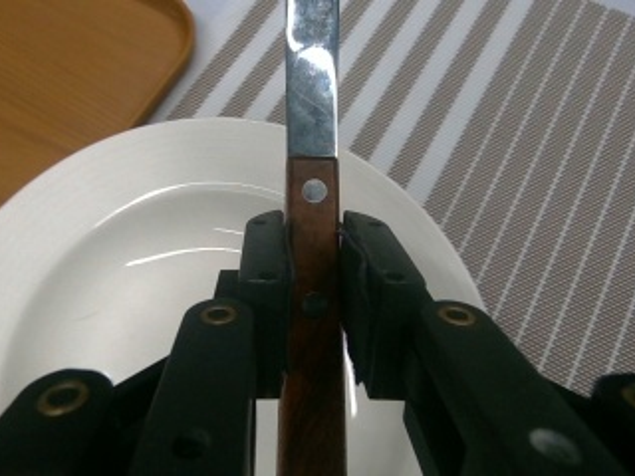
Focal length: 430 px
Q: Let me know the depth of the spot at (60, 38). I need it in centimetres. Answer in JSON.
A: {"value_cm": 22.4}
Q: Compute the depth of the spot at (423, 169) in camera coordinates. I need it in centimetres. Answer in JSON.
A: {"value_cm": 21.9}
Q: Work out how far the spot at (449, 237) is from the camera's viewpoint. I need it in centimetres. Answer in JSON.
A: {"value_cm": 20.9}
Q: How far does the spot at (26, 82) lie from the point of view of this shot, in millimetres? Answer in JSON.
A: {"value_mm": 214}
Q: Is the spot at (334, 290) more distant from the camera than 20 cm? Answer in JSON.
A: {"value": false}
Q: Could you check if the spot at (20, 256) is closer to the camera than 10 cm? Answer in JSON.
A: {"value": false}
